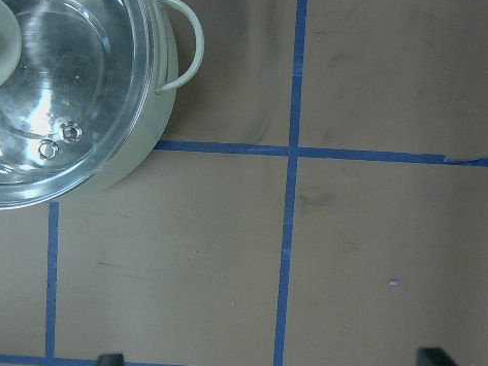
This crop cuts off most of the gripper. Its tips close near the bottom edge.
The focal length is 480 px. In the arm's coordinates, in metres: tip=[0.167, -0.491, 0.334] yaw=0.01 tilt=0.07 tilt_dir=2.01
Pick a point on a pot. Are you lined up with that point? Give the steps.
Pot: pixel (39, 80)
Where the gripper would land: (253, 230)
Gap right in the picture ~ -0.166 m
Gap up in the picture ~ 0.134 m
Picture right, in the arm's axes = (cos(yaw), sin(yaw)) = (cos(0.01), sin(0.01)) = (1.000, 0.010)
Picture up, in the arm's axes = (-sin(yaw), cos(yaw)) = (-0.010, 1.000)
Move = gap right * picture right + gap up * picture up = -0.166 * (1.000, 0.010) + 0.134 * (-0.010, 1.000) = (-0.167, 0.132) m
Target = tip + move = (0.167, -0.491) + (-0.167, 0.132) = (0.000, -0.359) m
Distance to move = sqrt((-0.167)**2 + 0.132**2) = 0.213 m
Lined up (within 0.02 m)? 0.213 >= 0.02, so no
